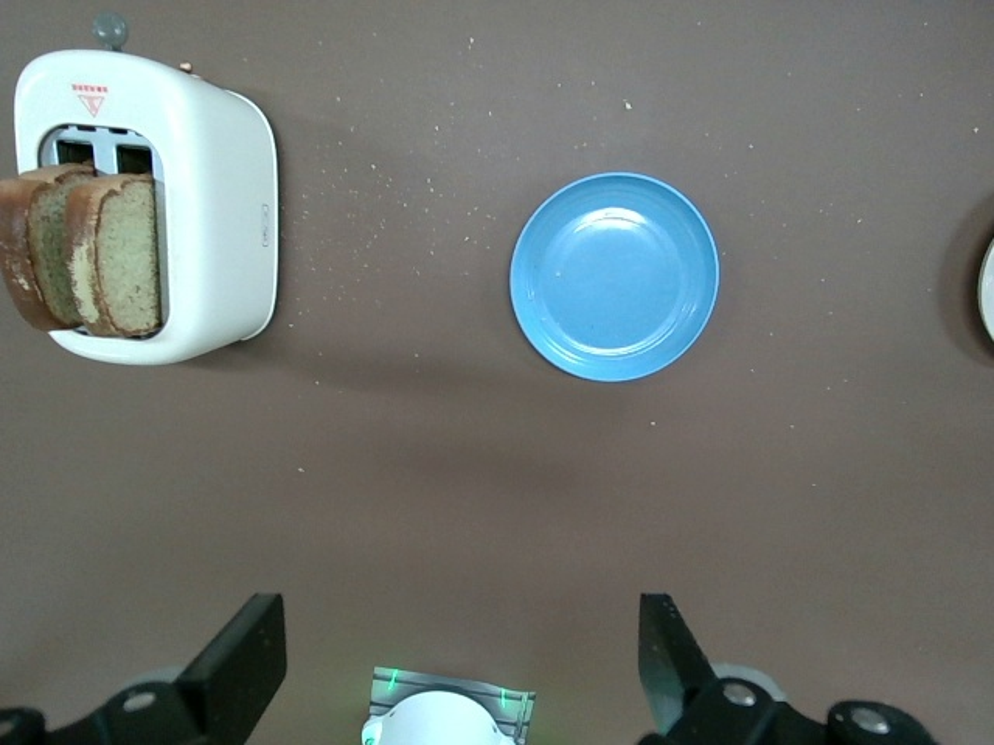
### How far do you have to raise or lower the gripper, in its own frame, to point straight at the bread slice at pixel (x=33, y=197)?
up by 15.6 cm

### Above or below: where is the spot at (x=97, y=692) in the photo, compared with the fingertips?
below

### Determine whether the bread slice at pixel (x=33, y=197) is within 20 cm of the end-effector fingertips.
no

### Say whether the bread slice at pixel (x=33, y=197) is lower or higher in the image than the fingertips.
higher

